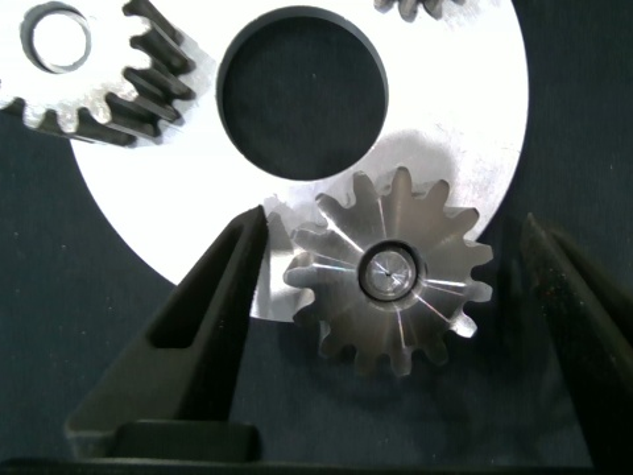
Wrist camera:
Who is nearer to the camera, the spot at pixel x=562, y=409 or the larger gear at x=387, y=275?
the larger gear at x=387, y=275

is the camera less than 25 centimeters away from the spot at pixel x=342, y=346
yes

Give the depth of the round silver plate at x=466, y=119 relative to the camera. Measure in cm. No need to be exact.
around 12 centimeters

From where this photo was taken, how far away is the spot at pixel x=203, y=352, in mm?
around 79 millimeters

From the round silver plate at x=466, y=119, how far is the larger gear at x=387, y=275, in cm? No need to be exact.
around 6 centimeters

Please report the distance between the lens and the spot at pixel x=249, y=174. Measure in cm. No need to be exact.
around 13 centimeters

